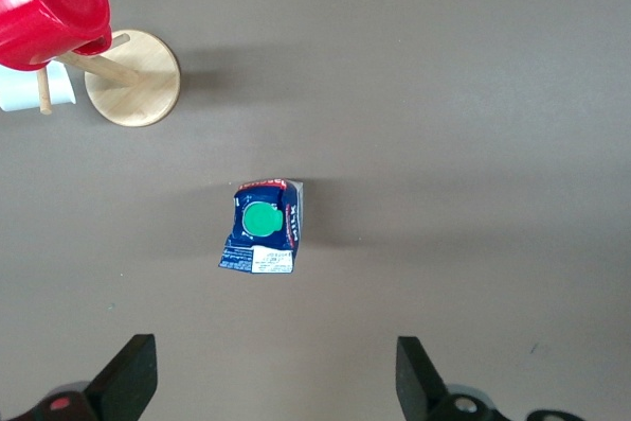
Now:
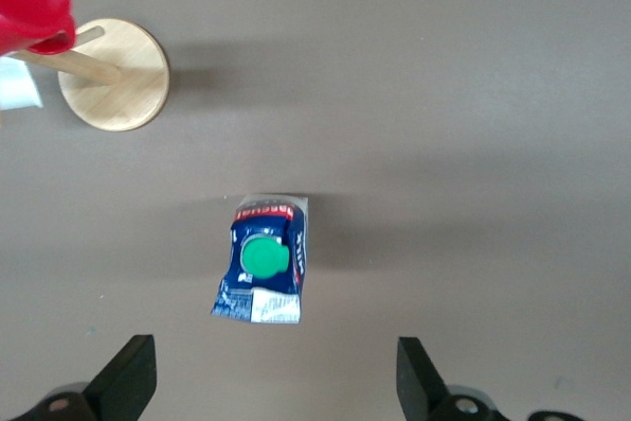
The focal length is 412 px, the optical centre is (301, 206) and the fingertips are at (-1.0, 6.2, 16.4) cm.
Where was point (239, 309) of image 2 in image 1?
[242, 262]
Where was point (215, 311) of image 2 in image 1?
[222, 264]
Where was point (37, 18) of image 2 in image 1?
[86, 23]
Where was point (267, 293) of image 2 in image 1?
[265, 249]
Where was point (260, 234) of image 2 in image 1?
[259, 201]
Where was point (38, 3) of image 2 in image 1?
[87, 11]
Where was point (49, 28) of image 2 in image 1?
[94, 31]
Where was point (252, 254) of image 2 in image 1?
[252, 216]
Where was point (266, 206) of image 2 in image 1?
[264, 180]
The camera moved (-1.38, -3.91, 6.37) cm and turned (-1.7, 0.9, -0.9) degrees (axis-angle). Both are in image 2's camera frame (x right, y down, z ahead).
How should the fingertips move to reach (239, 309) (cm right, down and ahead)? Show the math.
Match in image 1: (242, 262)
Lens distortion: small
Without the rotation = (242, 262) rotated by (1.7, -0.9, 0.9) degrees = (235, 249)
Shift in y = 249 − 309 = -60 px
Pixels from centre = 249 − 206 = 43 px
Depth = (focal length × move down − pixels from centre × move ahead) ÷ shift = (412 × (-3.91) − 43 × 6.37) ÷ (-60) = (-1610.92 − 273.91) ÷ (-60) = -1884.83 ÷ (-60) = 31.4 cm
Right of the camera = (x − centre x) × depth ÷ focal length = (239 − 301) × 31.4 ÷ 412 = -4.7 cm
Down from the camera = (y − centre y) × depth ÷ focal length = (309 − 206) × 31.4 ÷ 412 = 7.8 cm
From the fingertips = (right, down, depth) − fingertips = (-4.7, 7.8, 31.4) − (-1.0, 6.2, 16.4) = (-3.7, 1.6, 15.0) cm
Would closing now pinch that exact spot? no
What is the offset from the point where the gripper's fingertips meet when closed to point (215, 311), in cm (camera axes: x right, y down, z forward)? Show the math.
Match in image 1: (222, 264)
Lens distortion: small
Without the rotation = (222, 264) rotated by (1.7, -0.9, 0.9) degrees = (215, 250)
Shift in y = 250 − 311 = -61 px
Pixels from centre = 250 − 206 = 44 px
Depth = (focal length × move down − pixels from centre × move ahead) ÷ shift = (412 × (-3.91) − 44 × 6.37) ÷ (-61) = (-1610.92 − 280.28) ÷ (-61) = -1891.2 ÷ (-61) = 31.0 cm
Right of the camera = (x − centre x) × depth ÷ focal length = (215 − 301) × 31.0 ÷ 412 = -6.5 cm
Down from the camera = (y − centre y) × depth ÷ focal length = (311 − 206) × 31.0 ÷ 412 = 7.9 cm
From the fingertips = (right, down, depth) − fingertips = (-6.5, 7.9, 31.0) − (-1.0, 6.2, 16.4) = (-5.5, 1.7, 14.6) cm
Would closing now pinch that exact spot? no
